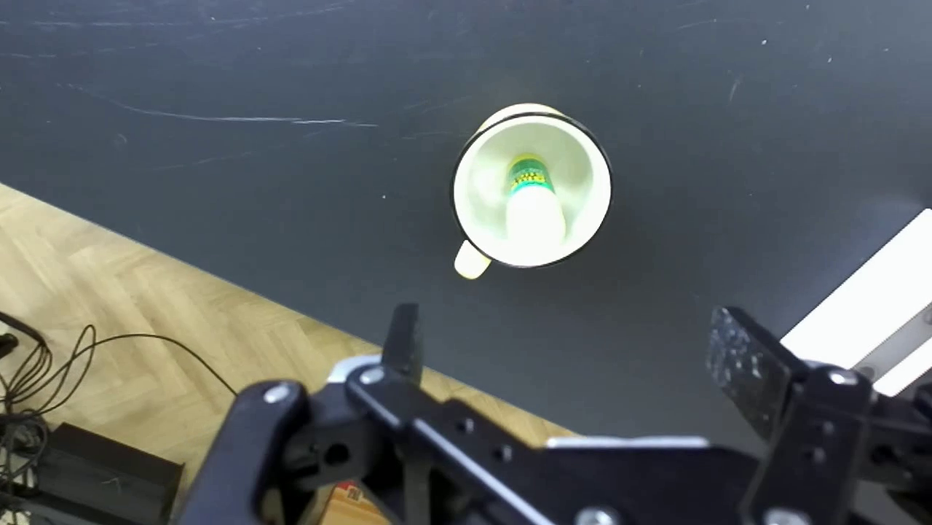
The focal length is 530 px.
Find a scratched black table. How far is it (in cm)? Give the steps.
Location: (219, 168)
Opposite edges: (101, 225), (904, 225)
Size in the image = 904 - 101 = 803 px
Real size ≈ 62.5 cm
Distance = focal length * real size / size in the image = 530 * 62.5 / 803 = 41.3 cm
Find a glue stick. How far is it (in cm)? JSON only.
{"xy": [534, 198], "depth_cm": 30.3}
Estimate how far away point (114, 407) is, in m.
1.470
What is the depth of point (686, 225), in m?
0.408
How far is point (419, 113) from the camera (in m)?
0.386
